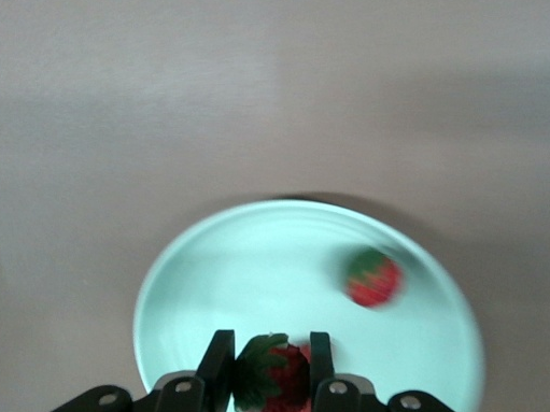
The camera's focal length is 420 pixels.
- For this image, determine the depth of the strawberry at 272,381. Measure in millimetres. Tell me briefly.
- Somewhere near 141 millimetres.
- Guess how far the spot at 543,22 is from the lens. Measure in millimetres. Tell me briefly.
- Around 194 millimetres.
- does the camera sit more than 100 millimetres from the spot at 423,240
(yes/no)
- Yes
- Please compare the pale mint-green plate at 182,283 and the spot at 374,11 and say which is nearer to the camera. Tell me briefly.
- The spot at 374,11.
- Compute the depth of the spot at 304,326 in camera coordinates. Measure in millimetres. Tell me briefly.
- Maybe 258 millimetres.
- Please give distance of the pale mint-green plate at 182,283 from the strawberry at 272,381. Measure in millimetres. Tell me briefly.
- I get 132 millimetres.
- Please tell me the depth of the spot at 338,192 as seen from the camera. Measure in millimetres. Tell me briefly.
- Its depth is about 236 millimetres.
